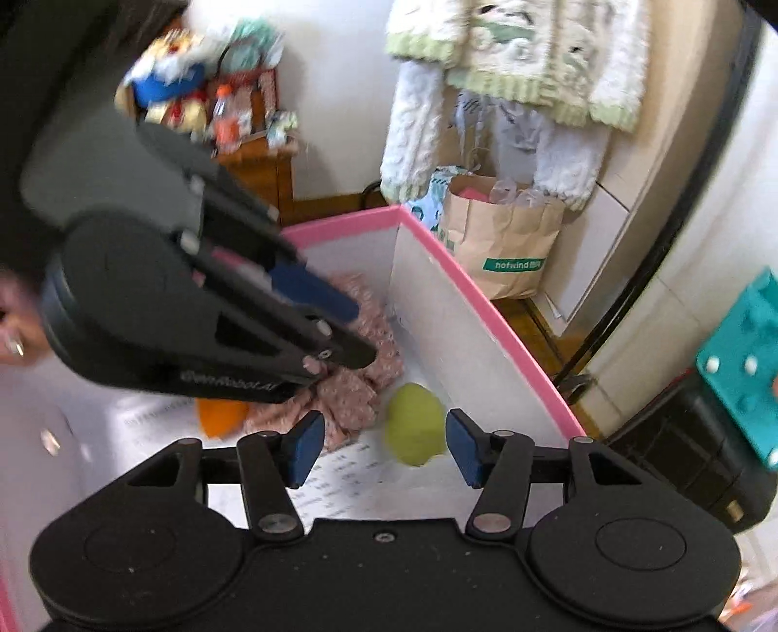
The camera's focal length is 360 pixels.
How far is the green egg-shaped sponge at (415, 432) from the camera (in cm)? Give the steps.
Actual size ~ 5.2 cm
Edge pixels: (415, 383), (415, 465)
Size in pixels = 465 - 383 = 82 px
Distance from the camera = focal length * actual size / size in pixels = 360 * 5.2 / 82 = 22.8 cm
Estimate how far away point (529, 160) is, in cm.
100.8
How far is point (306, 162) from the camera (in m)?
1.208
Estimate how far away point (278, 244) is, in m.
0.154
